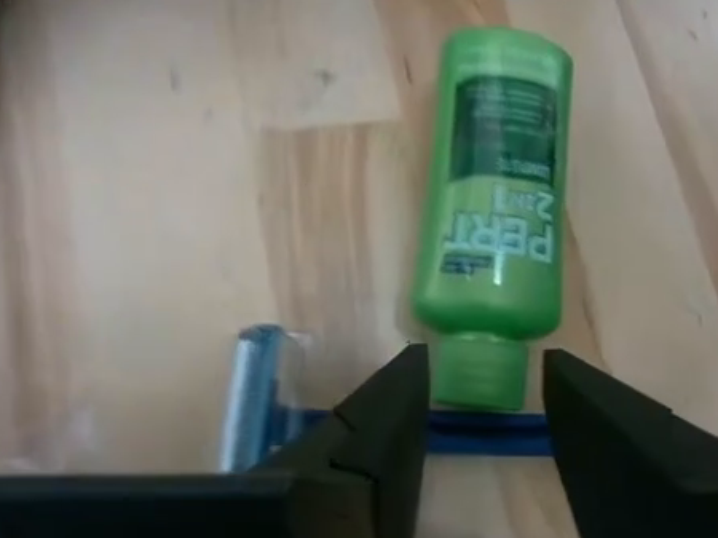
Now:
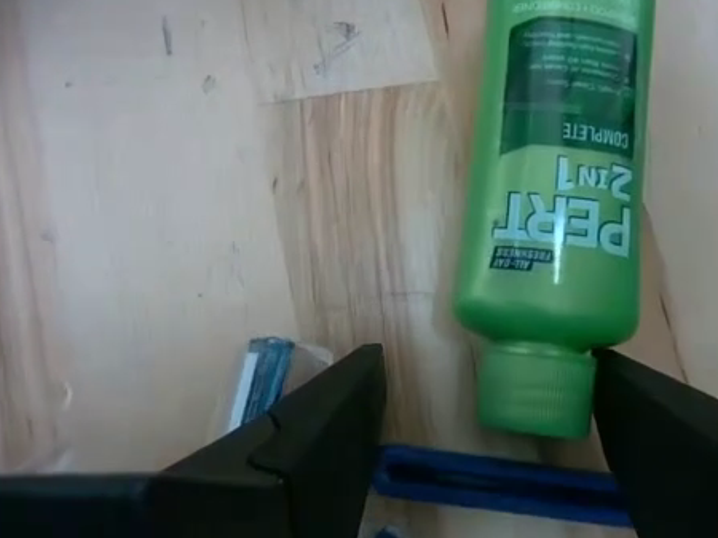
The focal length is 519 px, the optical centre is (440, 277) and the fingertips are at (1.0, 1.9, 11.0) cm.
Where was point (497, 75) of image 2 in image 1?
[446, 119]
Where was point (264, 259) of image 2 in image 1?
[250, 263]
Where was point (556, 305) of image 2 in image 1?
[496, 302]
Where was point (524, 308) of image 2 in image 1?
[470, 305]
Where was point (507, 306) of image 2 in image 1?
[456, 303]
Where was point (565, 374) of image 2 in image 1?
[504, 357]
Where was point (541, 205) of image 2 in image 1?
[481, 222]
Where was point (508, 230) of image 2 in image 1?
[454, 242]
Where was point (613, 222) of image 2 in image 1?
[538, 236]
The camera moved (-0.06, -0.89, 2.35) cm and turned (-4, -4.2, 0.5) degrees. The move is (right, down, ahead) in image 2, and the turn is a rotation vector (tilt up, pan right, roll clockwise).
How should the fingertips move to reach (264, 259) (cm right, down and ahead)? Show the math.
Match in image 1: (250, 263)
Lens distortion: small
Corrected for the turn = (250, 263) rotated by (4, 4.2, -0.5) degrees = (291, 229)
Disparity in y = 229 - 259 = -30 px
Pixels from centre = 229 - 277 = -48 px
Depth = (focal length · move down - pixels from centre · move ahead) / disparity = (519 · (-0.89) - (-48) · 2.35) / (-30) = (-461.91 - (-112.8)) / (-30) = -349.11 / (-30) = 11.6 cm
Right of the camera = (x - centre x) · depth / focal length = (264 - 440) · 11.6 / 519 = -3.9 cm
Down from the camera = (y - centre y) · depth / focal length = (259 - 277) · 11.6 / 519 = -0.4 cm
Offset = (right, down, depth) - fingertips = (-3.9, -0.4, 11.6) - (1.0, 1.9, 11.0) = (-4.9, -2.3, 0.6) cm
Would the fingertips close on that exact spot? no
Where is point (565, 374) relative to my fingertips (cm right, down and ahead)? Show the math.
Match in image 1: (504, 357)
Lens distortion: small
Corrected for the turn = (504, 357) rotated by (4, 4.2, -0.5) degrees = (543, 320)
Disparity in y = 320 - 374 = -54 px
Pixels from centre = 320 - 277 = 43 px
Depth = (focal length · move down - pixels from centre · move ahead) / disparity = (519 · (-0.89) - 43 · 2.35) / (-54) = (-461.91 - 101.05) / (-54) = -562.96 / (-54) = 10.4 cm
Right of the camera = (x - centre x) · depth / focal length = (565 - 440) · 10.4 / 519 = 2.5 cm
Down from the camera = (y - centre y) · depth / focal length = (374 - 277) · 10.4 / 519 = 1.9 cm
Offset = (right, down, depth) - fingertips = (2.5, 1.9, 10.4) - (1.0, 1.9, 11.0) = (1.5, 0.0, -0.6) cm
Would the fingertips close on that exact spot? yes
